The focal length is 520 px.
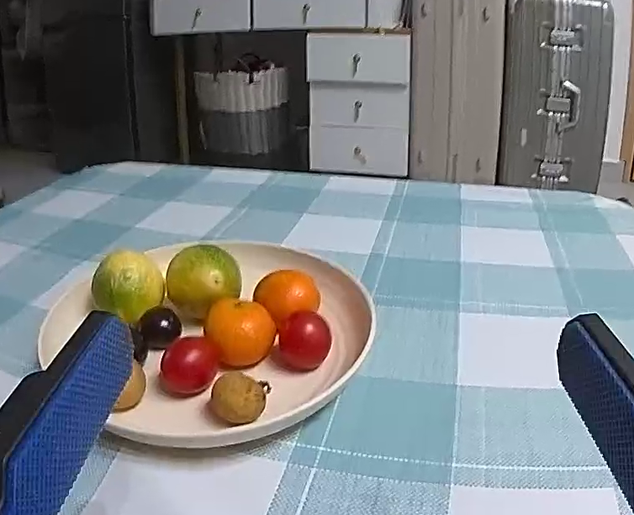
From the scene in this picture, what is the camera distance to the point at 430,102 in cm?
154.1

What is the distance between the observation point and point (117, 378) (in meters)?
0.105

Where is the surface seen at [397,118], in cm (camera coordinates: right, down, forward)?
(25.8, -44.3, 160.6)

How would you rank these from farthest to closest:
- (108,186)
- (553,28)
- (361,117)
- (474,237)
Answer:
1. (361,117)
2. (553,28)
3. (108,186)
4. (474,237)

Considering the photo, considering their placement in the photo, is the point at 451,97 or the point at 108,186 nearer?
the point at 108,186

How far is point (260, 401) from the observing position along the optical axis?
0.779 ft

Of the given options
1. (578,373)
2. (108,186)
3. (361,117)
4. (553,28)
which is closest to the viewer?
(578,373)

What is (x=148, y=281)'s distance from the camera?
30.4 centimetres

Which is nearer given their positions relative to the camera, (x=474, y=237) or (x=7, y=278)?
(x=7, y=278)

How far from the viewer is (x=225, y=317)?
0.275m

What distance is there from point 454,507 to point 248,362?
0.132 meters

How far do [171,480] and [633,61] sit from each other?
2113 mm

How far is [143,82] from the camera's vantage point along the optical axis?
6.021 ft

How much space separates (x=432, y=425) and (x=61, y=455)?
20.0 cm

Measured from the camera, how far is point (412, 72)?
1.527 metres

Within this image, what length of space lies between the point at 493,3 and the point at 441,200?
3.725 feet

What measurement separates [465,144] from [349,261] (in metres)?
1.281

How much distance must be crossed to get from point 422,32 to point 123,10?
3.611ft

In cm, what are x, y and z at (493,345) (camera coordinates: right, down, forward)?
(10.6, 5.6, 29.9)

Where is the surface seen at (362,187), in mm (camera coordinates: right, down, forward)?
(50, -76, 560)

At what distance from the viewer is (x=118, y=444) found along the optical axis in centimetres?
23.1

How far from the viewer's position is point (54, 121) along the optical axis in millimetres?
2001
